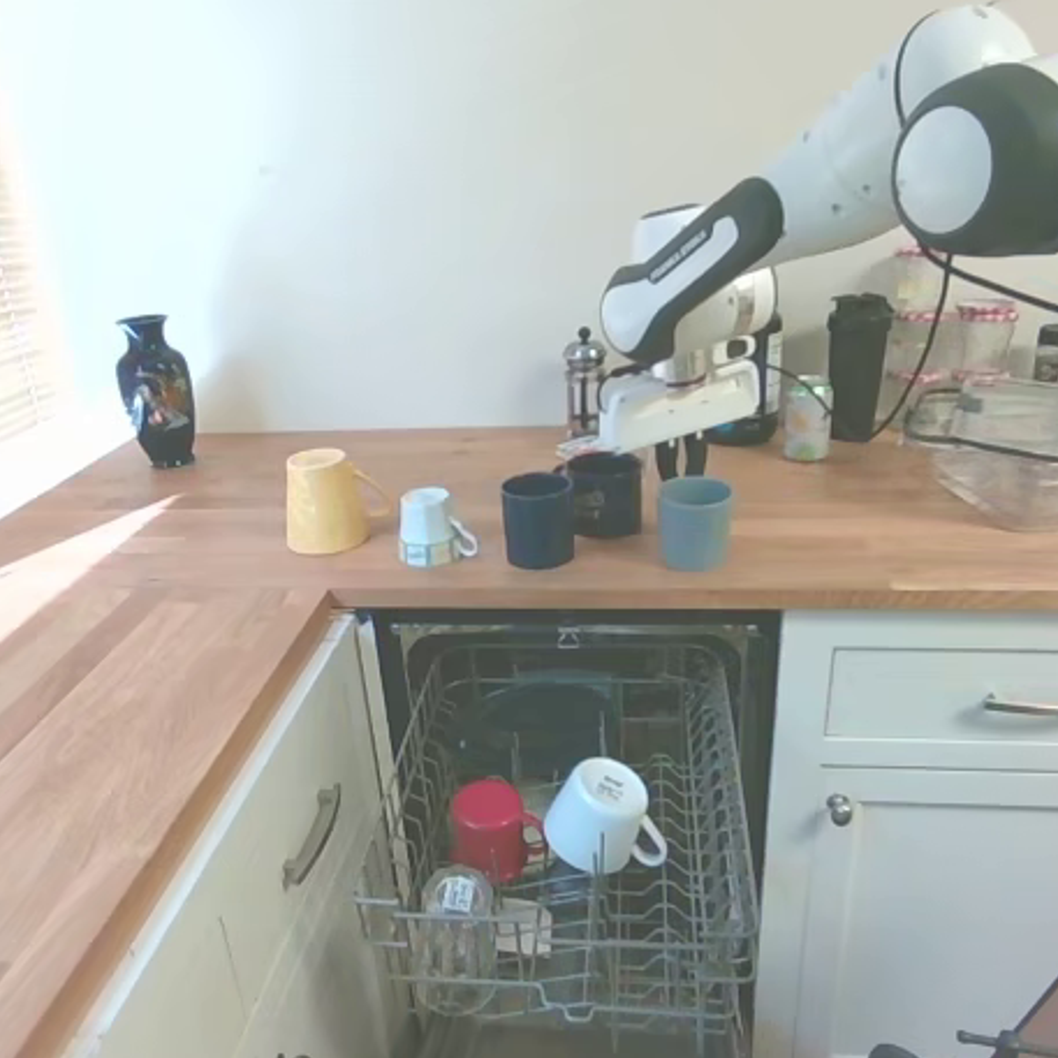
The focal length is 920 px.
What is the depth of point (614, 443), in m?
1.044
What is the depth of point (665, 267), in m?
0.821
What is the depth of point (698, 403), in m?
1.063
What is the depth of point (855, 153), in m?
0.655
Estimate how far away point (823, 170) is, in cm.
68.6
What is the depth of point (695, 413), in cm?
106.6
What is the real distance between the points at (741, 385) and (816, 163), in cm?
40.2
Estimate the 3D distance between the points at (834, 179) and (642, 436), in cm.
40.8
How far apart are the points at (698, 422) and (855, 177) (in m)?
0.427
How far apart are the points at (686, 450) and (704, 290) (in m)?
0.334
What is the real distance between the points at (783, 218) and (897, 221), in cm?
8.2
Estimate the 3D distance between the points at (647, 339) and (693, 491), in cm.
29.7
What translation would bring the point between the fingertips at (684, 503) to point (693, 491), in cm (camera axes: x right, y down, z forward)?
0.8, -1.4, -1.5
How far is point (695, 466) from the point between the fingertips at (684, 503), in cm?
5.3
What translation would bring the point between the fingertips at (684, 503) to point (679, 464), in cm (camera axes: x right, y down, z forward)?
-1.4, -4.5, -3.9
